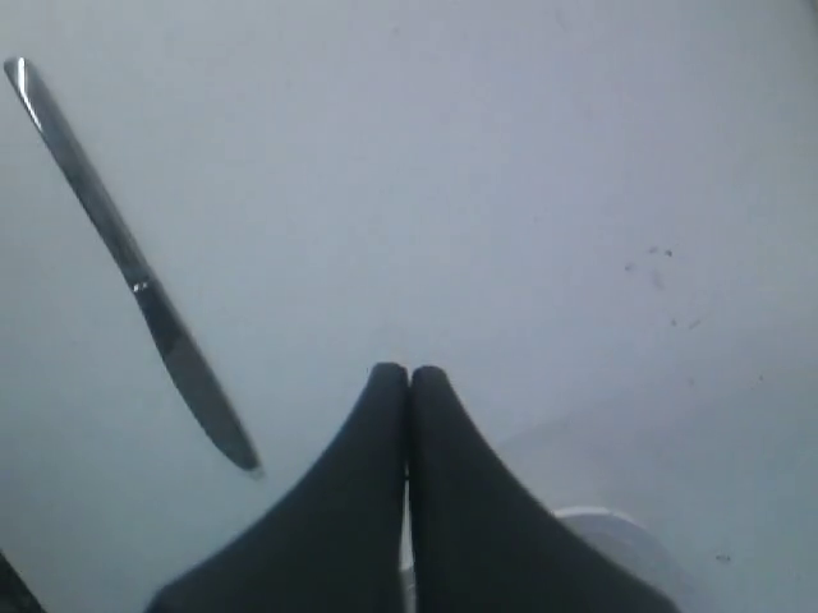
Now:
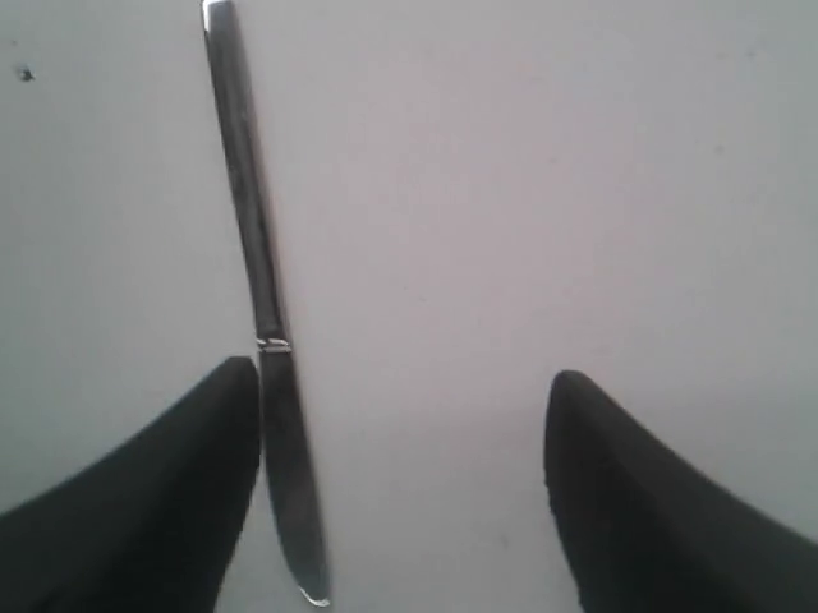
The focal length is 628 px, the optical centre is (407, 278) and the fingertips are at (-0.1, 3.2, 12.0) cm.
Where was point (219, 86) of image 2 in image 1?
[39, 119]
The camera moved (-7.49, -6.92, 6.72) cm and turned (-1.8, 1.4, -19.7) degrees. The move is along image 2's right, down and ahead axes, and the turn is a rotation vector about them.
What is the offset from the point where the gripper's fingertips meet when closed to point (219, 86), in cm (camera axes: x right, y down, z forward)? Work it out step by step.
In image 1: (39, 119)
Lens distortion: small
Without the rotation = (39, 119) rotated by (1.8, -1.4, 19.7) degrees = (95, -25)
Parallax in x = 95 - 219 = -124 px
Pixels from centre = 95 - 407 = -312 px
Depth = (focal length * move right - pixels from centre * move ahead) / parallax = (628 * (-7.49) - (-312) * 6.72) / (-124) = (-4703.72 - (-2096.64)) / (-124) = -2607.08 / (-124) = 21.0 cm
Right of the camera = (x - centre x) * depth / focal length = (219 - 407) * 21.0 / 628 = -6.3 cm
Down from the camera = (y - centre y) * depth / focal length = (86 - 278) * 21.0 / 628 = -6.4 cm
Offset = (right, down, depth) - fingertips = (-6.3, -6.4, 21.0) - (-0.1, 3.2, 12.0) = (-6.2, -9.6, 9.0) cm
Is that point where the fingertips would close? no
